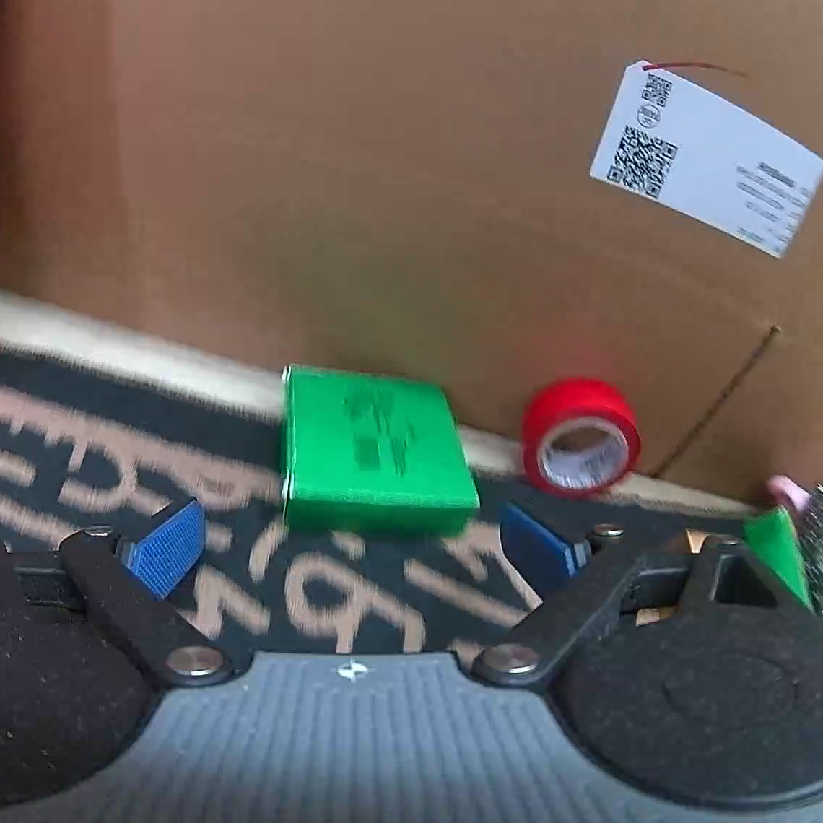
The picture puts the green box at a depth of 7 in.
